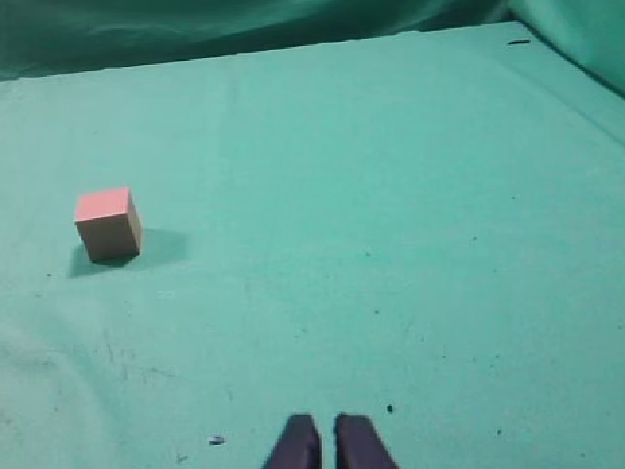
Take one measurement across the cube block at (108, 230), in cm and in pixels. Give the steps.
Real span ~ 3.8 cm
Edge pixels: (102, 192), (114, 260)
Apparent span = sqrt((114 - 102)**2 + (260 - 192)**2) = 69 px
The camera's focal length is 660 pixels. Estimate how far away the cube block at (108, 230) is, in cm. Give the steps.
Distance from the camera = focal length * real span / apparent span = 660 * 3.8 / 69 = 36.3 cm
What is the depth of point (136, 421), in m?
0.289
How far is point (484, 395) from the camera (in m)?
0.283
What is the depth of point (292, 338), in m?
0.317
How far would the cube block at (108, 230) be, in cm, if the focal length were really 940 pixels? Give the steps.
Distance from the camera = focal length * real span / apparent span = 940 * 3.8 / 69 = 51.8 cm
